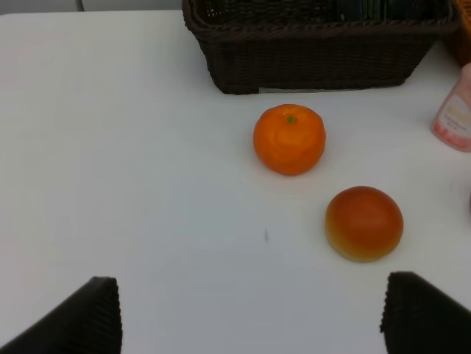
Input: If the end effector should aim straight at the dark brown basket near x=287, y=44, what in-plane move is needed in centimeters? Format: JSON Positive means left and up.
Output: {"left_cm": -4.6, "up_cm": 2.5}
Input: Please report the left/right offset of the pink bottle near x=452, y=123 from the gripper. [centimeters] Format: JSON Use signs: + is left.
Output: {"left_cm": -20.6}
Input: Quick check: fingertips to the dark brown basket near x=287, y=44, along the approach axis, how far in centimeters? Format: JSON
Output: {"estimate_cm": 35.6}
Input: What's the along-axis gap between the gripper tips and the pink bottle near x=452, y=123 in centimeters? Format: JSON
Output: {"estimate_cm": 32.3}
